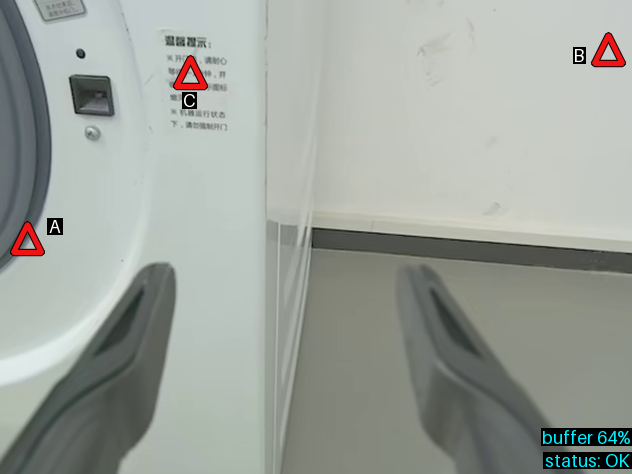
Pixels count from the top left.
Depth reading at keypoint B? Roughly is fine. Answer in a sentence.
The picture puts keypoint B at a depth of 810 mm.
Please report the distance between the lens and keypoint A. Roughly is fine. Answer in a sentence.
The camera is separated from keypoint A by 362 mm.
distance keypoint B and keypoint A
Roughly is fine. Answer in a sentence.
From keypoint B to keypoint A it is 793 mm.
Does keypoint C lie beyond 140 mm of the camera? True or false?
True
